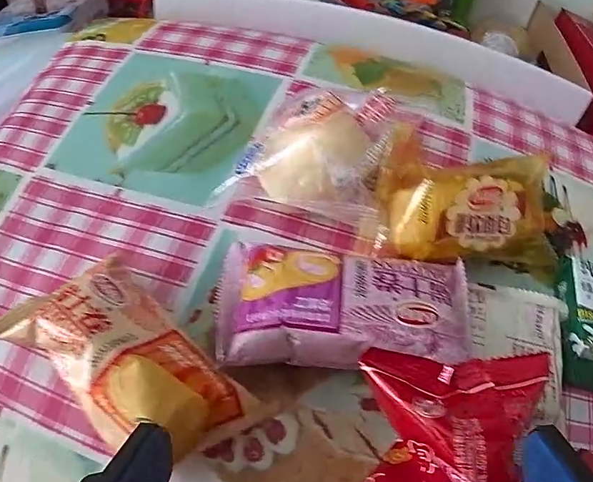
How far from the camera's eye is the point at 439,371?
133 millimetres

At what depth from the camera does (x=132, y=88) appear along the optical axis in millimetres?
273

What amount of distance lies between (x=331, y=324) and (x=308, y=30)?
0.947ft

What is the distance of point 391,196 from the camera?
0.198m

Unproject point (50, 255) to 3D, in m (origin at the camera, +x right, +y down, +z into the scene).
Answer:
(-0.127, 0.003, 0.202)

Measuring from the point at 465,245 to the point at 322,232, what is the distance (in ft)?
0.234

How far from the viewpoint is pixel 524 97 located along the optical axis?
0.334 metres

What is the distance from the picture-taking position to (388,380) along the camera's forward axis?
0.128m

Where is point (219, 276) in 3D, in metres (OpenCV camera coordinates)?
(-0.036, 0.016, 0.202)

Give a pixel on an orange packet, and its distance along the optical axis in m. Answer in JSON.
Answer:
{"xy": [132, 365], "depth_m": 0.131}

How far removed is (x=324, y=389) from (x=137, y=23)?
32.1 cm

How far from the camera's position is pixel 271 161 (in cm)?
20.4

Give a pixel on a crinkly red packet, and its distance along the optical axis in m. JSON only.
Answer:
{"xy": [439, 444], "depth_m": 0.113}

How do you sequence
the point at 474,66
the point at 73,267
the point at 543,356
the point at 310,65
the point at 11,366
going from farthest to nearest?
the point at 474,66 → the point at 310,65 → the point at 73,267 → the point at 11,366 → the point at 543,356

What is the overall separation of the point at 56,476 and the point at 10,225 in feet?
0.463

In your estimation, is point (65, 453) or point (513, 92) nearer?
point (65, 453)

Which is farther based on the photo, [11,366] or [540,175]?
[540,175]

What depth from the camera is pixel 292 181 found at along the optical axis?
0.651ft

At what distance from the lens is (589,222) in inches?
9.86
